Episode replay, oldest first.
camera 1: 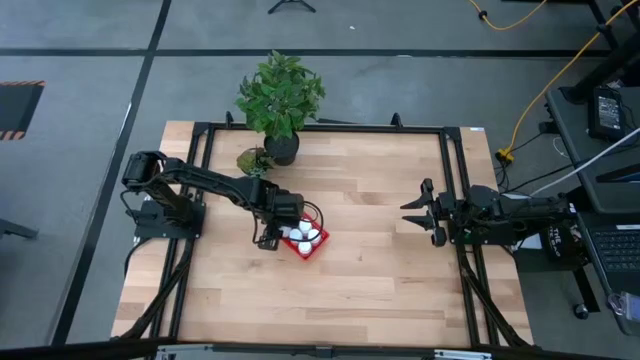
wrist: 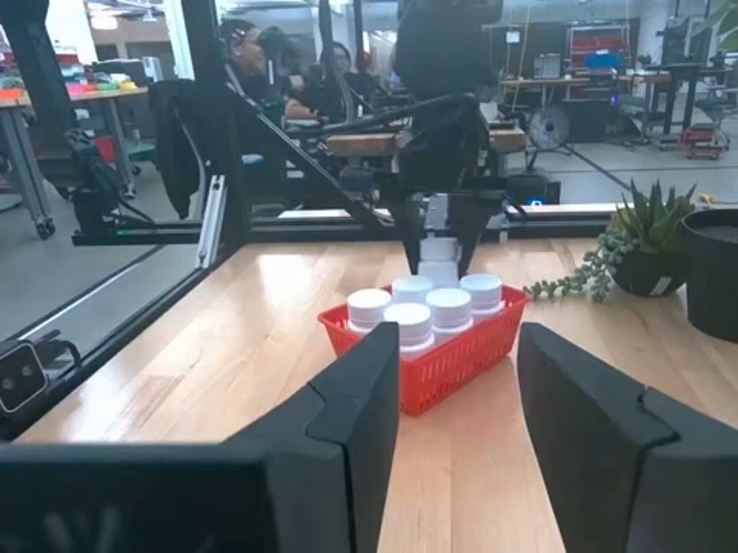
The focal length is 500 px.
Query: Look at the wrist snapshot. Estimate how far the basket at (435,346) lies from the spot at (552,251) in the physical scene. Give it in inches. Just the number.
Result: 15.0
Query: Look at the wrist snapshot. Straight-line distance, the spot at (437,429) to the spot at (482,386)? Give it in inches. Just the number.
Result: 2.6
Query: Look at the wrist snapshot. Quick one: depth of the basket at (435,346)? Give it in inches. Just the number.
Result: 14.4
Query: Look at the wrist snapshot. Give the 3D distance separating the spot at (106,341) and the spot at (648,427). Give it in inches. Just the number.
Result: 22.0
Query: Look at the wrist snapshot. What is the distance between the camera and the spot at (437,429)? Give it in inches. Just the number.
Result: 14.2
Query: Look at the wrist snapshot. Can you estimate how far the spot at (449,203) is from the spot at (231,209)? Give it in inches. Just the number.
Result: 18.0
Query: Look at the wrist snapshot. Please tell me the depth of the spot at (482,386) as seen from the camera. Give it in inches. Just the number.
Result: 15.9
